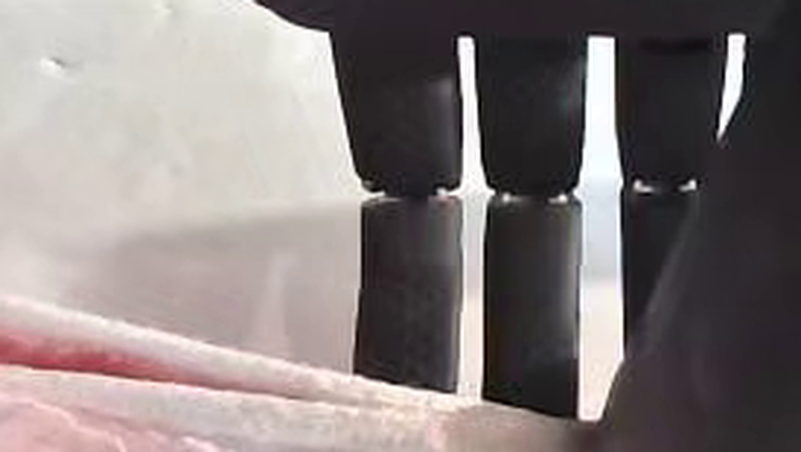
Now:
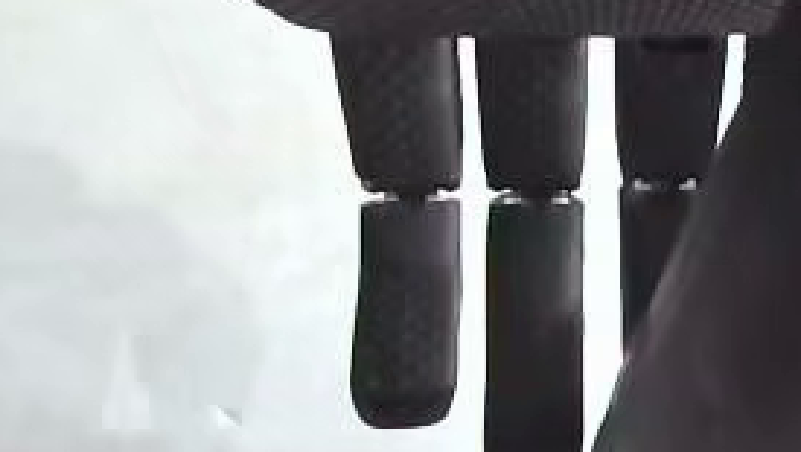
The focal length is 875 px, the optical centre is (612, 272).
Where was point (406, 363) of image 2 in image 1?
on the gripper
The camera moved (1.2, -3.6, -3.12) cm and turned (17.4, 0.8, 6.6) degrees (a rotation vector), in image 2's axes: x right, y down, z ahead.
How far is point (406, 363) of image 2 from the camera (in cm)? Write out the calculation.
Same point in image 1: it moves with the camera, so can't triangulate
Estimated depth ≈ 5.6 cm
